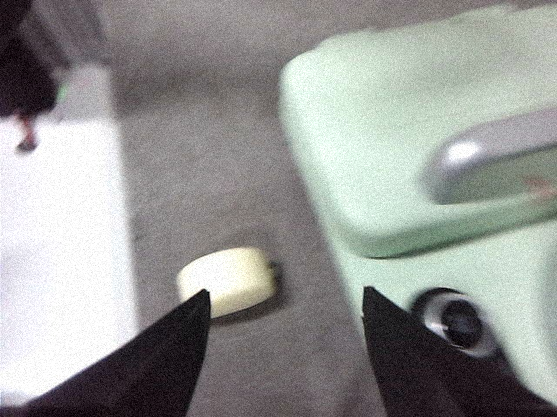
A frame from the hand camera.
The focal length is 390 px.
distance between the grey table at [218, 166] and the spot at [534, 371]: 270 mm
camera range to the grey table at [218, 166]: 351 mm
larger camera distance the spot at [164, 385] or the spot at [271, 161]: the spot at [271, 161]
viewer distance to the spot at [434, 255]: 244 mm
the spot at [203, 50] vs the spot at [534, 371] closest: the spot at [534, 371]
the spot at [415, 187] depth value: 231 mm
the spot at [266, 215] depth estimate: 325 mm
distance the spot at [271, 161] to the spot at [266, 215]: 56 mm
